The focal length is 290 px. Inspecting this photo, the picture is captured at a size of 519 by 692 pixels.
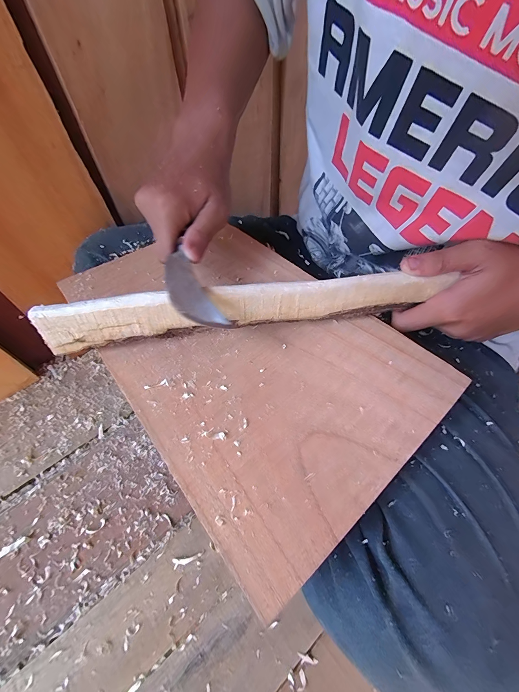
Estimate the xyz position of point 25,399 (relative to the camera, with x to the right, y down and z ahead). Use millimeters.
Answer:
(-373, 85, 462)

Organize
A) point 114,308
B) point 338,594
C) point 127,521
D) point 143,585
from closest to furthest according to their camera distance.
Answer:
point 338,594, point 114,308, point 143,585, point 127,521

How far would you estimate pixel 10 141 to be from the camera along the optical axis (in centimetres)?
29.3

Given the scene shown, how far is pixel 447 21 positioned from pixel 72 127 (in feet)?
1.172

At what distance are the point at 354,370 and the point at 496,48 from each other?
0.196m

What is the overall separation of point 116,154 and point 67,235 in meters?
0.121

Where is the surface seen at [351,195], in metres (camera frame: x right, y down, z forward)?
(0.089, -0.145, 0.279)

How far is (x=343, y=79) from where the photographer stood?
0.737ft

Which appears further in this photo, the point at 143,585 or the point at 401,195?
the point at 143,585

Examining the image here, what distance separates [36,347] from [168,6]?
1.548 feet

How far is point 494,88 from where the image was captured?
0.162 m

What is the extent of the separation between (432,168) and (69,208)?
1.312ft

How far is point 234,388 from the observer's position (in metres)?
0.216

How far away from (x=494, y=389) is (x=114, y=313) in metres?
0.336

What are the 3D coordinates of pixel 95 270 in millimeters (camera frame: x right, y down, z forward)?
(-173, -79, 306)

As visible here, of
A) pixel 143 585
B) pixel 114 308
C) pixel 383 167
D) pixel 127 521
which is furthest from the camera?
pixel 127 521

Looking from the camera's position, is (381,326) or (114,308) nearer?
(114,308)

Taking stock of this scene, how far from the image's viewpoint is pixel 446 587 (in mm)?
149

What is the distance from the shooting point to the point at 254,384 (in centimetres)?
21.8

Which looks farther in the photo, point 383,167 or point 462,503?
point 383,167

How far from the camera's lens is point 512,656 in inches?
5.47

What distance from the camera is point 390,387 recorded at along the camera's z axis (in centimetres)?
21.5

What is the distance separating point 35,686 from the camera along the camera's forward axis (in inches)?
11.34
